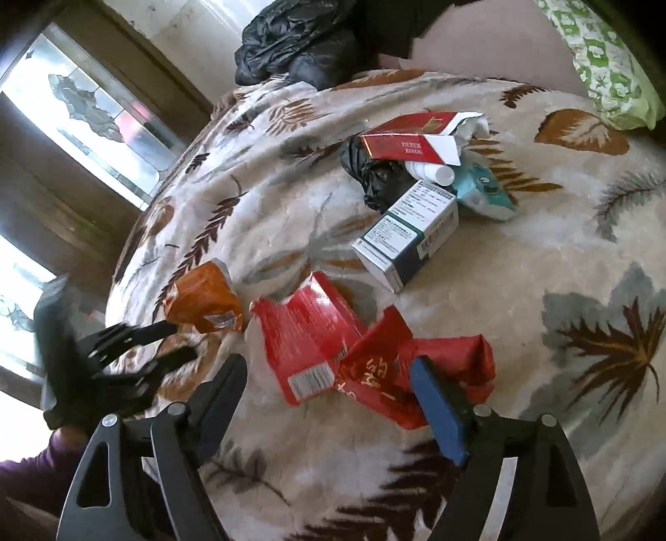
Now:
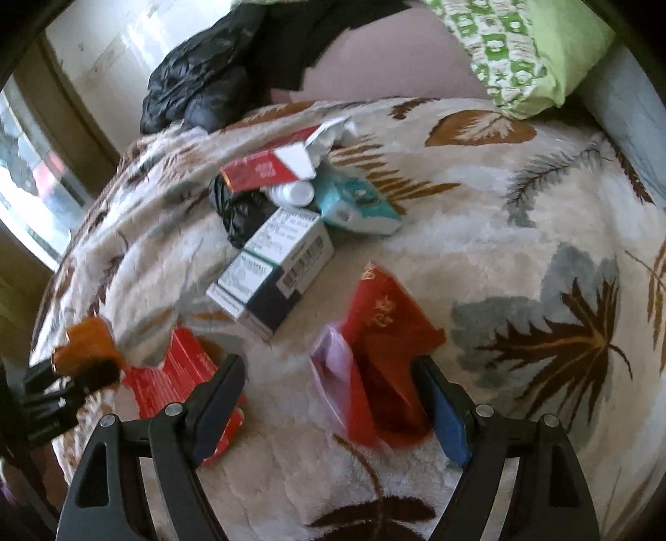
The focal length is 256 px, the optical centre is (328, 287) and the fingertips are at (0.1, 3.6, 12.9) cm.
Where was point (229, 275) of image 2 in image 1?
[375, 233]
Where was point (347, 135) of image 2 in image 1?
[479, 130]
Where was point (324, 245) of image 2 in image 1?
[453, 220]
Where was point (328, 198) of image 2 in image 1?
[465, 184]
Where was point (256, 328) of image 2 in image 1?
[393, 281]
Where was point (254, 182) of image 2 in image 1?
[398, 155]
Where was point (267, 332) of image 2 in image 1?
[399, 285]
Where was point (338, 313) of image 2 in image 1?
[459, 279]
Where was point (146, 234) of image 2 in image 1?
[265, 181]
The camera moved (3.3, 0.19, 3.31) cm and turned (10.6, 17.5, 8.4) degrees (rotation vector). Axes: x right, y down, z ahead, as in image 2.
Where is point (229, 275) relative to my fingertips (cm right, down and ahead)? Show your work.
Match in image 1: (375, 233)
Lens distortion: too large to triangulate
Depth ~ 13.9 cm
Right of the camera ~ -5.7 cm
Down from the camera ~ -0.7 cm
From the fingertips = (right, down, depth) - fingertips = (-5.7, -0.7, 13.9) - (0.1, 3.6, 12.9) = (-5.8, -4.3, 1.0) cm
If I closed now, would that point be between the fingertips? no
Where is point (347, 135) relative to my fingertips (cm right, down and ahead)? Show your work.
Match in image 1: (479, 130)
Lens distortion: too large to triangulate
Depth ~ 14.4 cm
Right of the camera ~ 1.2 cm
Down from the camera ~ -9.7 cm
From the fingertips = (right, down, depth) - fingertips = (1.2, -9.7, 14.4) - (0.1, 3.6, 12.9) = (1.1, -13.3, 1.5) cm
If I closed now, would that point be between the fingertips? no
